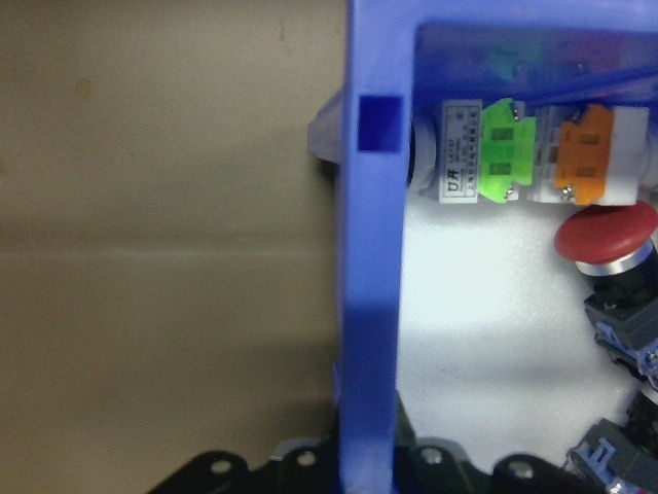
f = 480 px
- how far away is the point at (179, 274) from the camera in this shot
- 24.7 centimeters
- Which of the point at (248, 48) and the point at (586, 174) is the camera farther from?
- the point at (248, 48)
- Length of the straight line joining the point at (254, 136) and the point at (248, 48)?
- 4.1 centimeters
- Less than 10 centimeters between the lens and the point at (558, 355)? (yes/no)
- no
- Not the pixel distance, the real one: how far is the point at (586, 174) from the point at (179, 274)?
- 19.7 centimeters
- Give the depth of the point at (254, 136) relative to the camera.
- 23.7 centimeters
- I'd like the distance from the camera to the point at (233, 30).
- 22.8 centimeters
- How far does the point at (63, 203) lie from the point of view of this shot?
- 23.7 centimeters
